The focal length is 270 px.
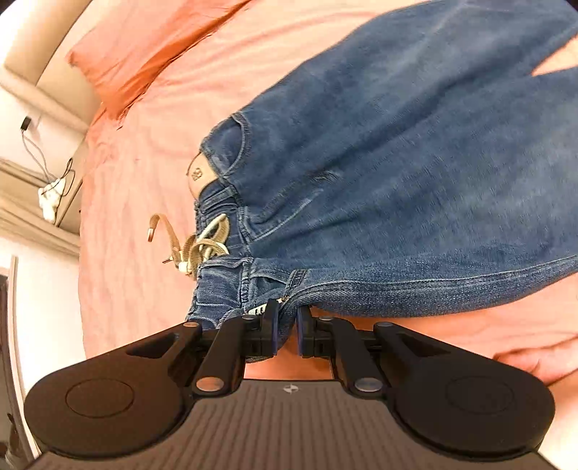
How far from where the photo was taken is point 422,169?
0.22 metres

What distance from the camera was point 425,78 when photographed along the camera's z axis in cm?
22.8

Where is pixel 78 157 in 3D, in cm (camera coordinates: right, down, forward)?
(-97.1, -40.0, 91.7)

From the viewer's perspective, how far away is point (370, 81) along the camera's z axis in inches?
10.44

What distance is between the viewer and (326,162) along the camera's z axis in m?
0.27

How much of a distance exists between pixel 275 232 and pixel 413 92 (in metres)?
0.22

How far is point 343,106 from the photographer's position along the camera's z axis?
274 millimetres

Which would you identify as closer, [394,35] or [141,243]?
[394,35]

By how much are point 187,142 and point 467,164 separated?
1.419 feet

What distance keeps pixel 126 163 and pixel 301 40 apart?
473mm

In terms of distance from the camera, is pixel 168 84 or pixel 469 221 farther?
pixel 168 84

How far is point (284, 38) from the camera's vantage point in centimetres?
39.0

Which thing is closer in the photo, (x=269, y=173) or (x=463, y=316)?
(x=463, y=316)

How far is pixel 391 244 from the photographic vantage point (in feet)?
0.74

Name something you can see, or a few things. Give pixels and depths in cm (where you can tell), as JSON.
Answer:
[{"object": "salmon-pink bedsheet", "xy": [137, 180], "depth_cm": 47.8}, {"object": "tan drawstring", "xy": [195, 245], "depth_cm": 30.0}, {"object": "waistband", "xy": [220, 268]}]

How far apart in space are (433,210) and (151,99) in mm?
721

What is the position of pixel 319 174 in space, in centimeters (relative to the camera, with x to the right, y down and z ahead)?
(3.6, -7.2, 27.2)

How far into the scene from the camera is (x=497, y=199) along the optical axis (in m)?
0.18
